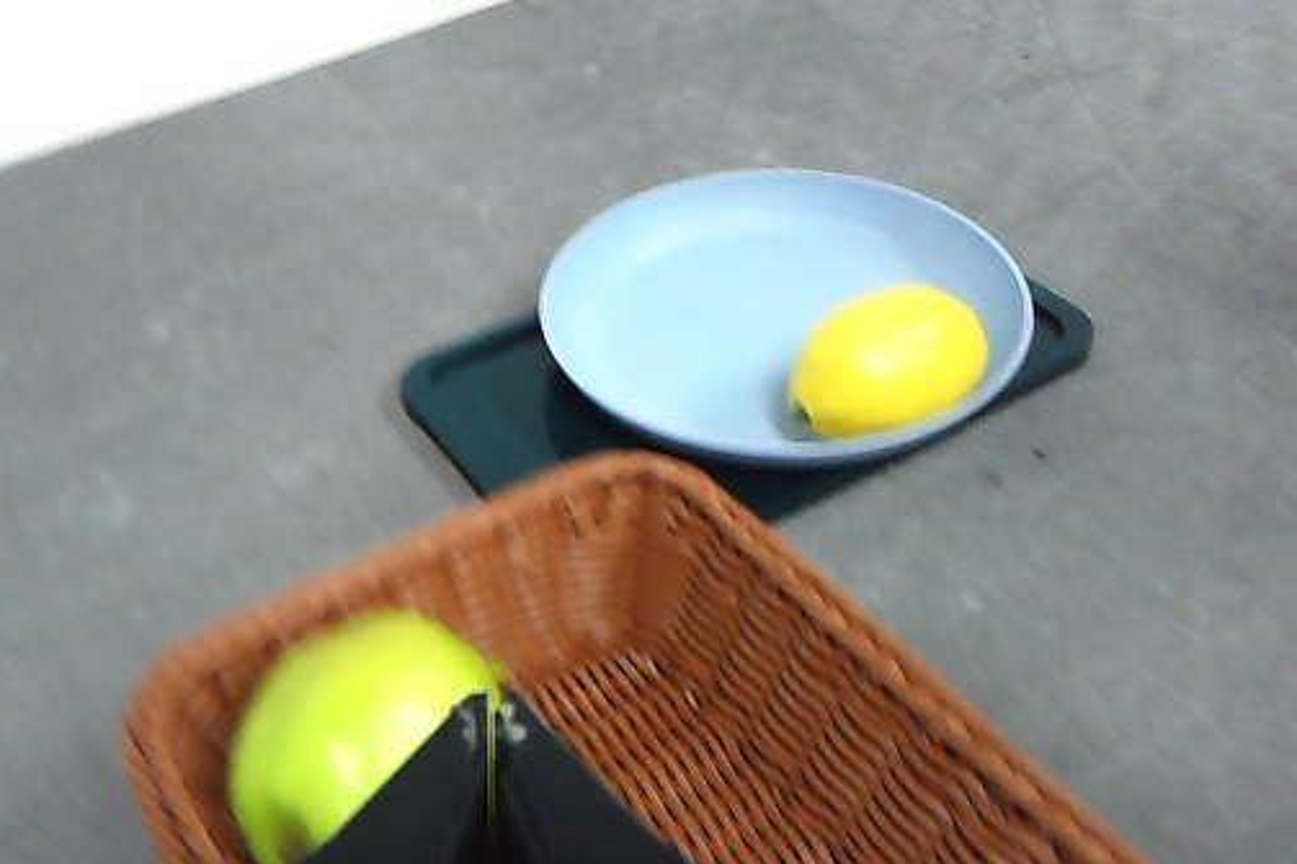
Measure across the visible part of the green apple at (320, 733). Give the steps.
Real span ≈ 7.6 cm
Endpoints: (231, 808), (449, 626)
Span in pixels = √((449 - 231)² + (808 - 626)²) = 284 px
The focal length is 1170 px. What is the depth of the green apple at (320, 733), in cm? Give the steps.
Distance = focal length · real span / span in pixels = 1170 · 7.6 / 284 = 31.3 cm
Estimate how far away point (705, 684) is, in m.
0.377
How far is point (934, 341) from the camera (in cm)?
44.1
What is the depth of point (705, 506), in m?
0.369
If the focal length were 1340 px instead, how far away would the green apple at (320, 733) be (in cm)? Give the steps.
Distance = focal length · real span / span in pixels = 1340 · 7.6 / 284 = 35.9 cm
